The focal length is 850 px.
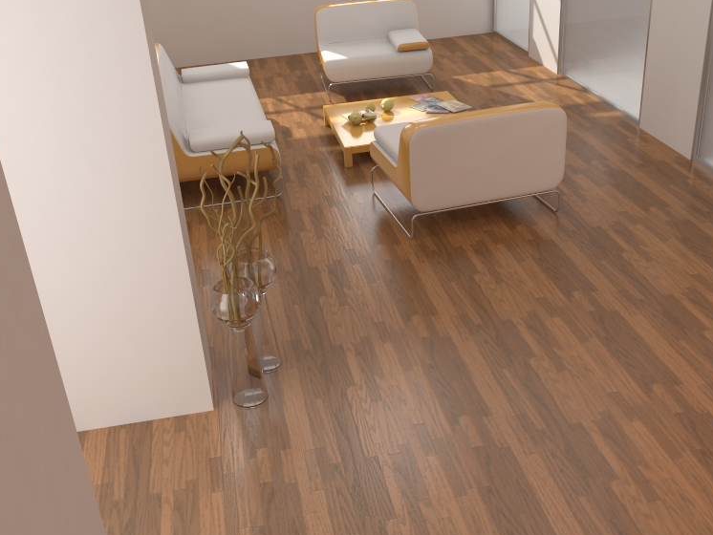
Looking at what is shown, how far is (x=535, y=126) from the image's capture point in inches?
182

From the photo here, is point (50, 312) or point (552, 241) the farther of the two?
point (552, 241)

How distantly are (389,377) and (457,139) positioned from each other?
1.54 metres

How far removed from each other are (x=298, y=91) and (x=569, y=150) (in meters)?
2.75

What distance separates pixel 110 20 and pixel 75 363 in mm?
1313

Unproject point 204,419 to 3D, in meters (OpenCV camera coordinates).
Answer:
(-0.62, 0.62, 3.42)

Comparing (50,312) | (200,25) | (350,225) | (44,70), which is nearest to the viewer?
(44,70)

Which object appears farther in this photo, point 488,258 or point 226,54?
point 226,54

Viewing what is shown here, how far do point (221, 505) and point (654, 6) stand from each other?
453 centimetres

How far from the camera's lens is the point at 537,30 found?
783 cm

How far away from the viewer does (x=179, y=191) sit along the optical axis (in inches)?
130

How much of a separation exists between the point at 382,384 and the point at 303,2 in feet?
19.7

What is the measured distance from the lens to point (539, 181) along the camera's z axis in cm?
479

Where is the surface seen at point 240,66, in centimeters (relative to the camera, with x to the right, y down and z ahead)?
(-93, -161, 681)

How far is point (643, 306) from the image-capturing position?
3.98 metres

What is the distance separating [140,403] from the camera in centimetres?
339

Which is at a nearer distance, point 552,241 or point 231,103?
point 552,241

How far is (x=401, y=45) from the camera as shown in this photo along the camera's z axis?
7098mm

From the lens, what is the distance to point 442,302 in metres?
4.13

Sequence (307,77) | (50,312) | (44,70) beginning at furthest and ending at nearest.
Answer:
(307,77) > (50,312) > (44,70)

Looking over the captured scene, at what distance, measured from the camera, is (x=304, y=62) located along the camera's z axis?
27.9ft

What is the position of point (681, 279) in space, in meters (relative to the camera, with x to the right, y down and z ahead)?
(1.60, 0.06, 4.18)

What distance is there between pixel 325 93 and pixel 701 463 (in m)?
5.22
